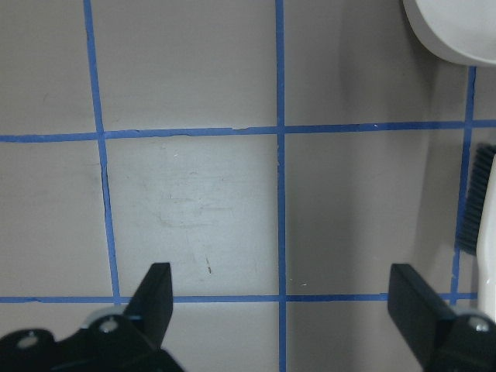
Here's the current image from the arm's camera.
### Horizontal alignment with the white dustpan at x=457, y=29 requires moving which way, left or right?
Right.

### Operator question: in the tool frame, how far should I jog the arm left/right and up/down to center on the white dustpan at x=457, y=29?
Right by 0.230m; up by 0.167m.

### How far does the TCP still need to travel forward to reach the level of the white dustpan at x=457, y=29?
0.330m.

